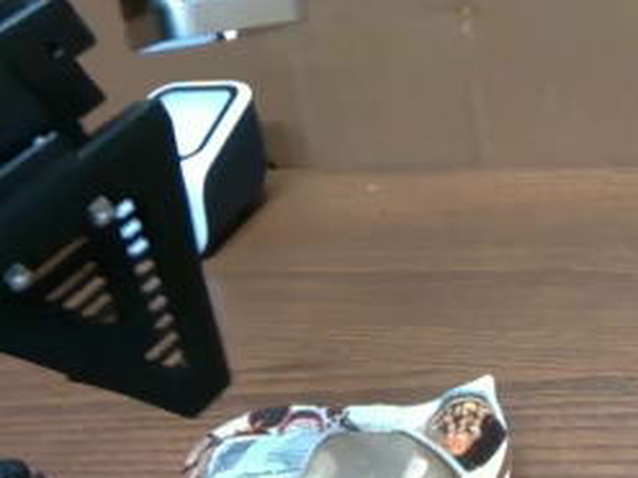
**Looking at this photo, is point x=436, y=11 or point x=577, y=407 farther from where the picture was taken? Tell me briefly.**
Point x=436, y=11, I'd say.

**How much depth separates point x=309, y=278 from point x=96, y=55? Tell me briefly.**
Looks like 0.209 metres.

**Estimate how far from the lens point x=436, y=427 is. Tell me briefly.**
About 0.330 metres from the camera.

